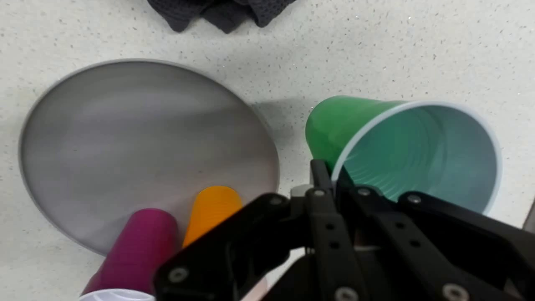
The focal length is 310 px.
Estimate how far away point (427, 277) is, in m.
0.075
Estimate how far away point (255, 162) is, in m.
0.347
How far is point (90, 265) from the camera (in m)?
0.403
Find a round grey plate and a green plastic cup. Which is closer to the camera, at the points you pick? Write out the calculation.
Round grey plate: pixel (142, 135), depth ≈ 31.8 cm
Green plastic cup: pixel (407, 145), depth ≈ 21.2 cm
Compare the depths: 21.2 < 31.8
Closer: green plastic cup
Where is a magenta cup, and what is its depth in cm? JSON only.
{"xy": [145, 246], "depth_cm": 30.7}
